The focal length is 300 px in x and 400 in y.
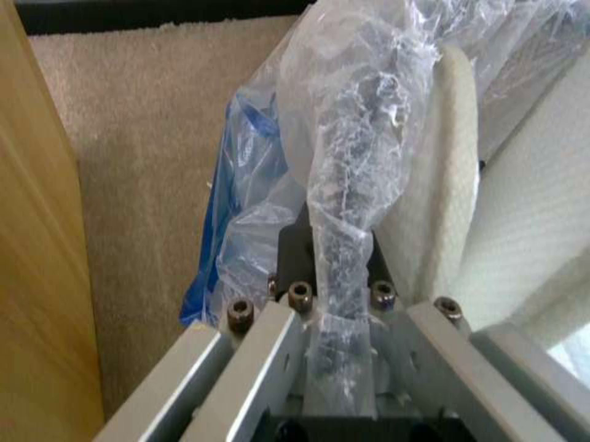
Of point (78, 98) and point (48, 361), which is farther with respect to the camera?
point (78, 98)

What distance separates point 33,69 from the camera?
328mm

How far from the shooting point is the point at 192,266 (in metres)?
0.40

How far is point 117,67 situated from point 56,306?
0.41 m

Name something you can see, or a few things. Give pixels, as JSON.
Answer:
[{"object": "plastic liner", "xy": [344, 185]}]

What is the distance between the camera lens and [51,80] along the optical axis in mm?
494

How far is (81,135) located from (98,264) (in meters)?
0.18

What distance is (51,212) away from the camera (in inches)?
11.23

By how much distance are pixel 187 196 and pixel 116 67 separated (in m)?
0.26

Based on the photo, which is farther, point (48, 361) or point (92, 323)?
point (92, 323)

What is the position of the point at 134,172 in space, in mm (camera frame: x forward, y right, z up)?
(448, -242, 57)

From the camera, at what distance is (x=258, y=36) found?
2.182ft

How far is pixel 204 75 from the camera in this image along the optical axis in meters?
0.57

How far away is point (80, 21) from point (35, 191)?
1.392 feet

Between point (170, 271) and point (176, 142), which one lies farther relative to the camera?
point (176, 142)

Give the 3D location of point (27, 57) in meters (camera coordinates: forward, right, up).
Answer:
(0.320, -0.289, 0.135)

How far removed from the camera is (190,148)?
49.0 cm

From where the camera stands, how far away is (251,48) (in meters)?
0.64
